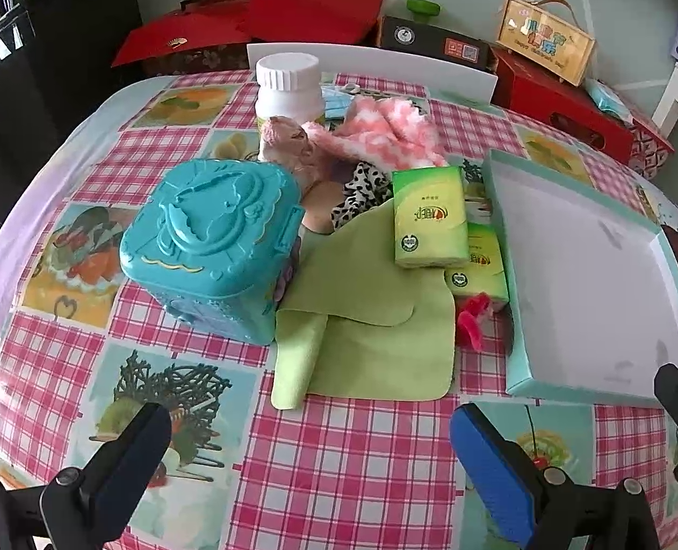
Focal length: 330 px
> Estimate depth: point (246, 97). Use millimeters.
368
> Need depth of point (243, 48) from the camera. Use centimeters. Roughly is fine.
54
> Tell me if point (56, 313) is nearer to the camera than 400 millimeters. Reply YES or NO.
YES.
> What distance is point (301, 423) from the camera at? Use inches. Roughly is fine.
7
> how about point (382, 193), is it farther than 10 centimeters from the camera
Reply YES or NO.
YES.
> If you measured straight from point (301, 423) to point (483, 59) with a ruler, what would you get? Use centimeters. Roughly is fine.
57
